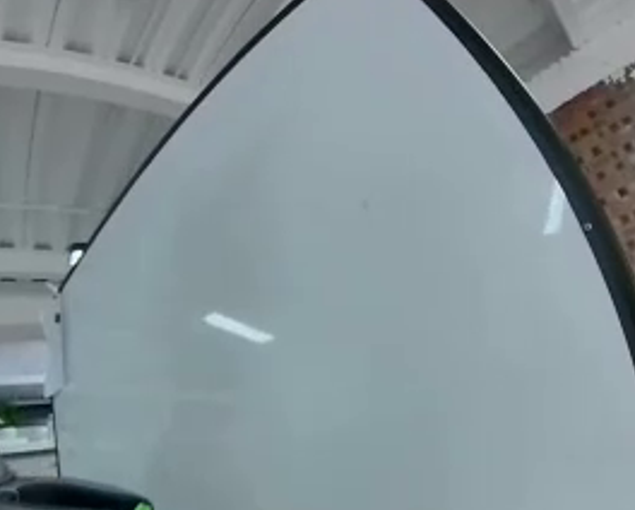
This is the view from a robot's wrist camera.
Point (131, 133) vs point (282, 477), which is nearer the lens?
point (282, 477)
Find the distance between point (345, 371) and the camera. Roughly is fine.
Roughly 40 cm.
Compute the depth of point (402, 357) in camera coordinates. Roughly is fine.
Roughly 37 cm from the viewpoint.
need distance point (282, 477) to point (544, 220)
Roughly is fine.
Straight line: 41 cm.
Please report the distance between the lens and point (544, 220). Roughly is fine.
Roughly 33 cm.
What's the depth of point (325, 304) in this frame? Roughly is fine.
It's about 45 cm away.
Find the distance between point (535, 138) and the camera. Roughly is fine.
Approximately 35 cm.
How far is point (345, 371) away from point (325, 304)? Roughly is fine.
It comes to 9 cm.
